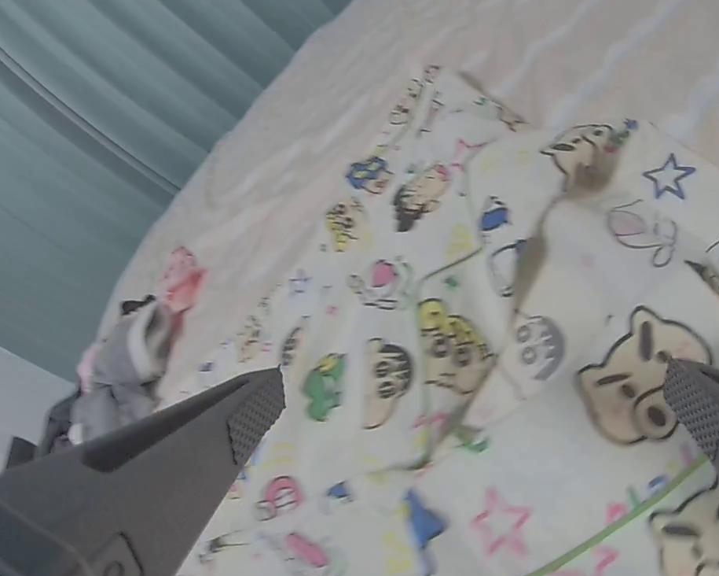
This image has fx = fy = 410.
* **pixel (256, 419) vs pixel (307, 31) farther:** Pixel (307, 31)
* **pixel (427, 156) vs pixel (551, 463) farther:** Pixel (427, 156)
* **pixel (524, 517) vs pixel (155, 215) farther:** Pixel (155, 215)
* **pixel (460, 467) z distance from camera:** 0.167 m
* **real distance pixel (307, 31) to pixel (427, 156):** 1.314 m
